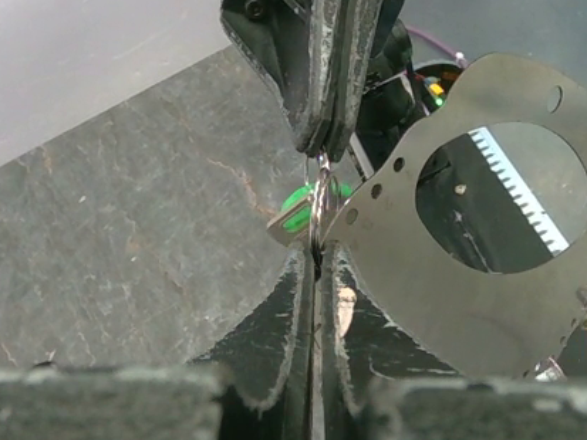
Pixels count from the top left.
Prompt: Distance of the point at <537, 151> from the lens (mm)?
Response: 560mm

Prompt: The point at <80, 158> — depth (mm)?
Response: 832mm

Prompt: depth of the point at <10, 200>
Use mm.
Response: 844mm

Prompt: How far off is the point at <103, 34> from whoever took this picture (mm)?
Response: 828mm

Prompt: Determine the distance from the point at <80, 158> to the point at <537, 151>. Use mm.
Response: 581mm

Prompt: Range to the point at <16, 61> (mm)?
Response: 829mm

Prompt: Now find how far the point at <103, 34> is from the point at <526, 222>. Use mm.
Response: 605mm

